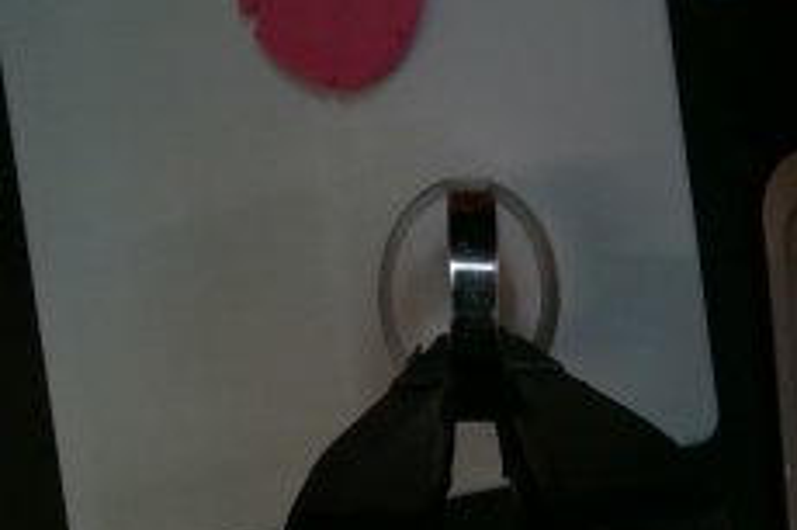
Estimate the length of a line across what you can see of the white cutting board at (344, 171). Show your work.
True size: about 28.5 cm
Endpoints: (25, 217), (677, 124)
Apparent size = sqrt((677 - 25)^2 + (217 - 124)^2) = 659 px
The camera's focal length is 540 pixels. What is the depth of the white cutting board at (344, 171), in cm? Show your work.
Depth = focal length * true size / apparent size = 540 * 28.5 / 659 = 23.4 cm
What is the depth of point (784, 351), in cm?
23.0
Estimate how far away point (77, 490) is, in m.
0.243
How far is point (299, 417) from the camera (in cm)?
23.9
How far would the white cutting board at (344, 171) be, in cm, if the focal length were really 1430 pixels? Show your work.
Depth = focal length * true size / apparent size = 1430 * 28.5 / 659 = 61.8 cm
